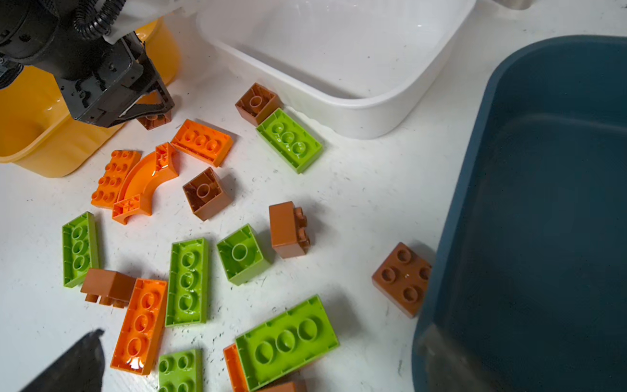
Is the distance from the camera to the bench @ 354,188 greater than the distance to the spot at 495,5? Return a boolean.
False

Estimate how far from the lens the teal tub @ 580,228 is. [cm] Digits only.
23.6

Compute the depth of the spot at 449,196 in camera coordinates. [cm] Digits only.
26.3

Identify the one closer to the camera: the spot at 461,81 or the spot at 215,370.
spot at 215,370

Which is nearer to us in this shot, the spot at 267,203 or the spot at 358,36?
spot at 267,203

